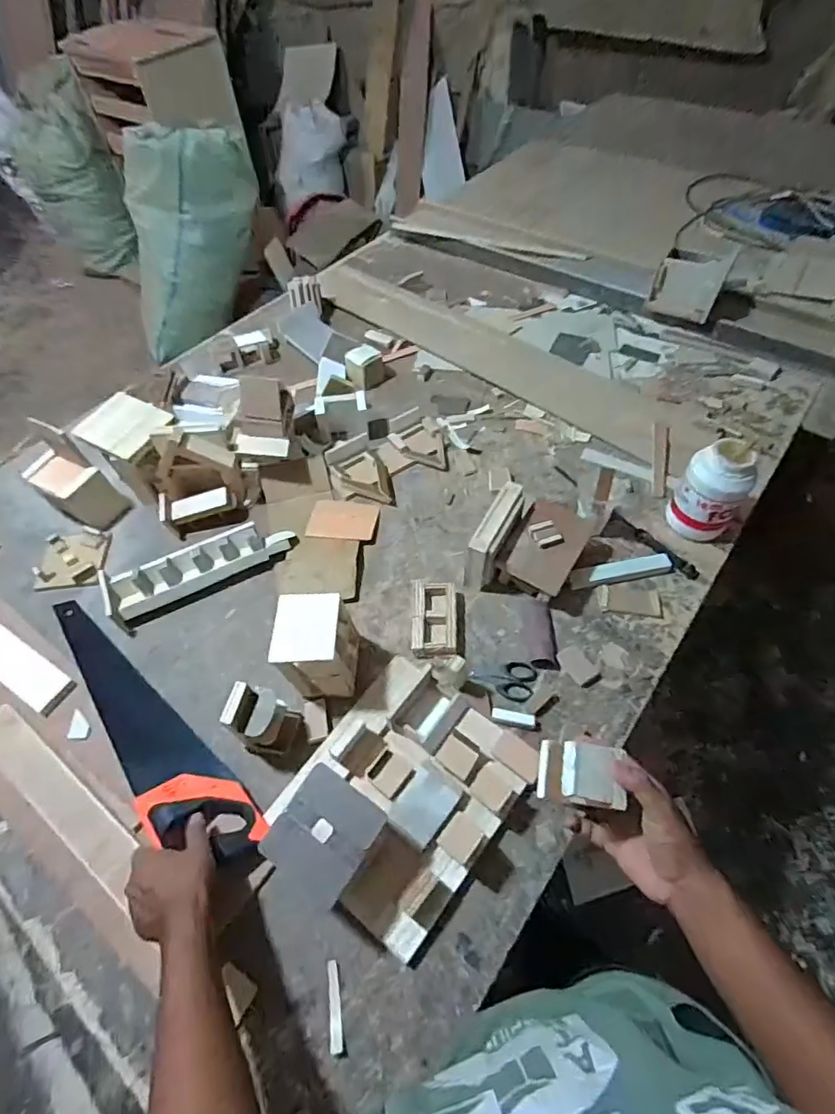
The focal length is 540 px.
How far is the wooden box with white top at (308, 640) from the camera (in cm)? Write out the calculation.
Endpoints: (314, 594), (314, 699)
Physical span ≈ 14.4 cm
Span in pixels = 699 - 594 = 105 px
Depth = focal length * physical span / span in pixels = 540 * 14.4 / 105 = 74.1 cm
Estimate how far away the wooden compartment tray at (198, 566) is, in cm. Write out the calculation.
Endpoints: (105, 605), (295, 534)
Physical span ≈ 32.8 cm
Span in pixels = sqrt((295 - 105)^2 + (605 - 534)^2) = 203 px
Depth = focal length * physical span / span in pixels = 540 * 32.8 / 203 = 87.3 cm
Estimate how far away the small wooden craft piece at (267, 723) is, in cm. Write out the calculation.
Endpoints: (225, 702), (297, 740)
Physical span ≈ 10.5 cm
Span in pixels = sqrt((297 - 225)^2 + (740 - 702)^2) = 81 px
Depth = focal length * physical span / span in pixels = 540 * 10.5 / 81 = 70.0 cm
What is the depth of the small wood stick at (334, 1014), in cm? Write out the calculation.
Endpoints: (333, 959), (337, 1057)
Physical span ≈ 10.4 cm
Span in pixels = sqrt((337 - 333)^2 + (1057 - 959)^2) = 98 px
Depth = focal length * physical span / span in pixels = 540 * 10.4 / 98 = 57.3 cm
